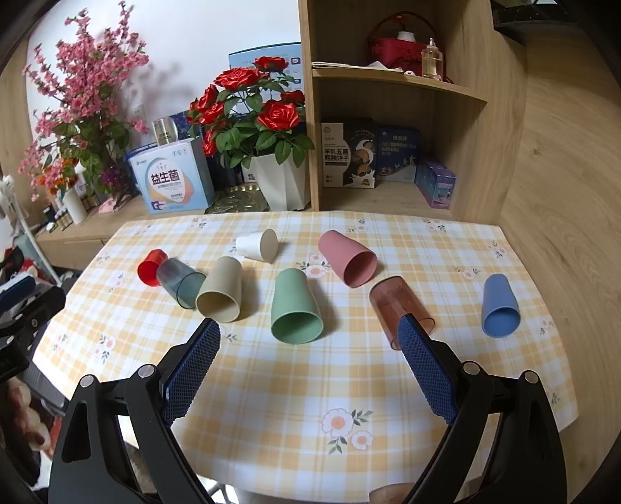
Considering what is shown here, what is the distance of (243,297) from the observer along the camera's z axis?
1.343ft

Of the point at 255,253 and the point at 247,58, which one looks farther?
the point at 247,58

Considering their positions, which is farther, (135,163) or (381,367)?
(135,163)

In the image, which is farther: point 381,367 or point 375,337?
point 375,337

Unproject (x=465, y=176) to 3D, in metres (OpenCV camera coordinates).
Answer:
(0.434, -0.223, 0.525)

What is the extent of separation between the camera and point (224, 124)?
17.02 inches

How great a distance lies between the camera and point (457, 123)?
50.8 centimetres

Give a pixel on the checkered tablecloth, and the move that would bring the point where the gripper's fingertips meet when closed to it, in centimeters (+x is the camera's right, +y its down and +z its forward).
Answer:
(295, 392), offset (-1.6, 13.9, 14.9)

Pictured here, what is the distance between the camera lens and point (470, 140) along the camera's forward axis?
46.0cm

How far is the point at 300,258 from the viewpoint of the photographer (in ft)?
1.569

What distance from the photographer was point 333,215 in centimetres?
58.5

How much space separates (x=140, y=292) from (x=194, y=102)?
51.4 cm

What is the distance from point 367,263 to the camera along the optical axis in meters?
0.418

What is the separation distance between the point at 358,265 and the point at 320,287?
0.081 m

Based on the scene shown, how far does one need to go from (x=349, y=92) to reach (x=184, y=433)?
962mm

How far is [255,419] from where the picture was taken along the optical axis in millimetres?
249

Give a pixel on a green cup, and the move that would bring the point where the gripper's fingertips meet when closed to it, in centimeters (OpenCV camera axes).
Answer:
(296,310), offset (-1.4, 3.0, 16.6)

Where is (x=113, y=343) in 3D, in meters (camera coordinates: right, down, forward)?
(-0.367, 0.163, 0.324)

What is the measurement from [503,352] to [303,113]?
24.81 inches
